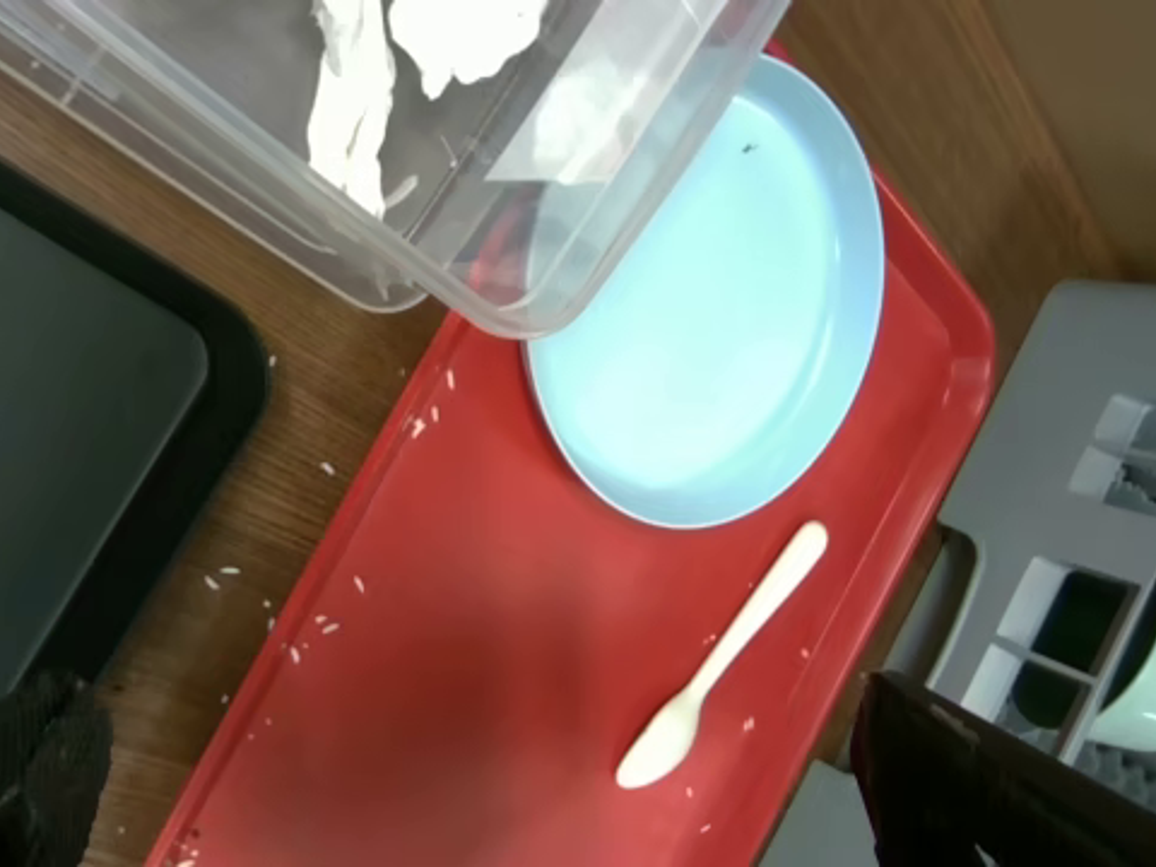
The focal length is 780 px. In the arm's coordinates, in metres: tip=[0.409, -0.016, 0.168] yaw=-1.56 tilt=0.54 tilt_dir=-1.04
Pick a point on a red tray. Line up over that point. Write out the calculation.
Red tray: pixel (422, 738)
Going straight down, the gripper lands at: (223, 444)
Error right in the picture ≈ 0.070 m
Error up in the picture ≈ -0.125 m
Picture right, in the arm's axes = (cos(yaw), sin(yaw)) = (cos(-1.56), sin(-1.56)) = (0.011, -1.000)
Picture up, in the arm's axes = (-sin(yaw), cos(yaw)) = (1.000, 0.011)
Move = error right × picture right + error up × picture up = 0.070 × (0.011, -1.000) + (-0.125) × (1.000, 0.011) = (-0.124, -0.071) m
New position = tip + move = (0.409, -0.016) + (-0.124, -0.071) = (0.285, -0.087) m
Length of the move = √((-0.124)² + (-0.071)²) = 0.143 m
Lined up before the move (within 0.02 m)? 0.143 ≥ 0.02, so no
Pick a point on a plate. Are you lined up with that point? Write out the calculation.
Plate: pixel (697, 381)
Going straight down, the gripper lands at: (223, 444)
Error right in the picture ≈ 0.193 m
Error up in the picture ≈ 0.011 m
Picture right, in the arm's axes = (cos(yaw), sin(yaw)) = (cos(-1.56), sin(-1.56)) = (0.011, -1.000)
Picture up, in the arm's axes = (-sin(yaw), cos(yaw)) = (1.000, 0.011)
Move = error right × picture right + error up × picture up = 0.193 × (0.011, -1.000) + 0.011 × (1.000, 0.011) = (0.013, -0.193) m
New position = tip + move = (0.409, -0.016) + (0.013, -0.193) = (0.422, -0.209) m
Length of the move = √(0.013² + (-0.193)²) = 0.193 m
Lined up (within 0.02 m)? 0.193 ≥ 0.02, so no
